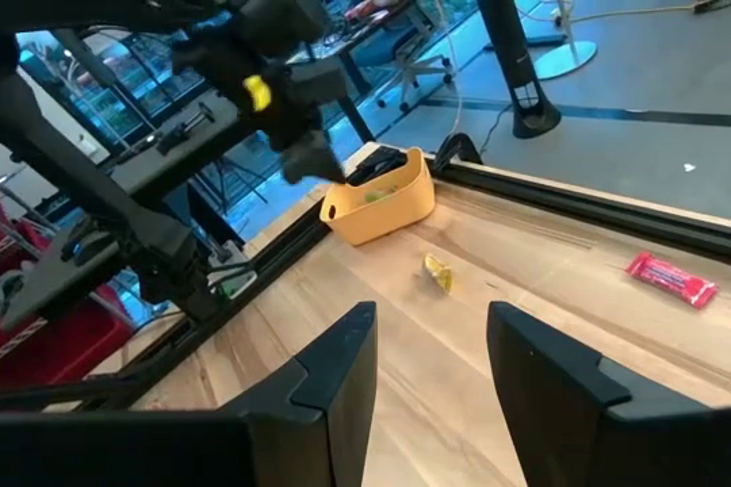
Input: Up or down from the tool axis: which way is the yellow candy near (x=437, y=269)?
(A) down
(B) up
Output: (A) down
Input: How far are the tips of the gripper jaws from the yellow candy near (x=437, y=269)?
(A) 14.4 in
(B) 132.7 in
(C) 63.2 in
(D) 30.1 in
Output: (A) 14.4 in
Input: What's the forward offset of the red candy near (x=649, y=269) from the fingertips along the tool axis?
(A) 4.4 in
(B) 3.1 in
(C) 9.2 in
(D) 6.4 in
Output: (C) 9.2 in
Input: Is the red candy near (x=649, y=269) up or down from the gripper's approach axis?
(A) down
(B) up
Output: (A) down
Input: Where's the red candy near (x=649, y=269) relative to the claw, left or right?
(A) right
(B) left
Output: (A) right
